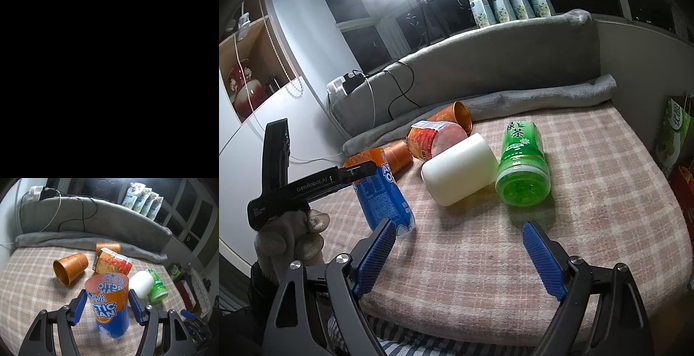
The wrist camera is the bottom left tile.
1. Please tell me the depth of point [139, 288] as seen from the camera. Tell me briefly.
Somewhere near 18.7cm.
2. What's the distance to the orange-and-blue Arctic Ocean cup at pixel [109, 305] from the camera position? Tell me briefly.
The orange-and-blue Arctic Ocean cup at pixel [109, 305] sits about 9.3cm away.
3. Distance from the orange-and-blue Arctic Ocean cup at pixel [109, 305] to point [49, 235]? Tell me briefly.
Best guess: 34.2cm.
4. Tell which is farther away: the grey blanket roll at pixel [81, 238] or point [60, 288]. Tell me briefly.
The grey blanket roll at pixel [81, 238] is the more distant one.
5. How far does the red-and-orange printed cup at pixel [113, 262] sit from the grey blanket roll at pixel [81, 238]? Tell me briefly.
About 18.2cm, straight-line.
